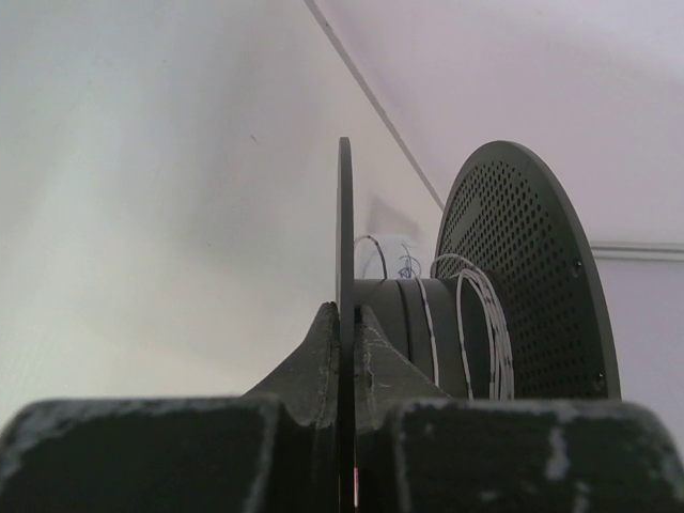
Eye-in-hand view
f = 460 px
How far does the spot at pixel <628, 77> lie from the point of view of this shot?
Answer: ~20.4 inches
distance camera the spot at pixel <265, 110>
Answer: ~17.9 inches
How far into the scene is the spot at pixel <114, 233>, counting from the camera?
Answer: ~13.0 inches
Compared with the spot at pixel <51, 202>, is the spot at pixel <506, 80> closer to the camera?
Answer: no
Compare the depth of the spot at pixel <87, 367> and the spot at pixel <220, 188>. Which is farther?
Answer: the spot at pixel <220, 188>
